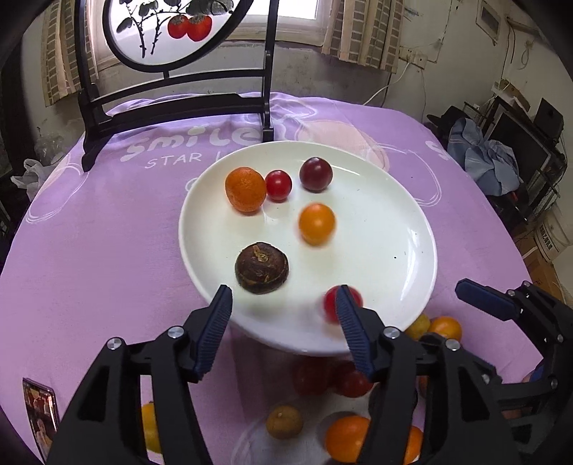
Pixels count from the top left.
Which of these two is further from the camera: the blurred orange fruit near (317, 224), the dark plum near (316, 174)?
dark plum
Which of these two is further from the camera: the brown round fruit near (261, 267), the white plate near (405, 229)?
white plate
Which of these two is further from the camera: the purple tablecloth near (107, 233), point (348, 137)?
point (348, 137)
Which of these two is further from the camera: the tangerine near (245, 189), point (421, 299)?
tangerine near (245, 189)
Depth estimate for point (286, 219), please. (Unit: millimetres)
226
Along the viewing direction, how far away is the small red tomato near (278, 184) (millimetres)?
224
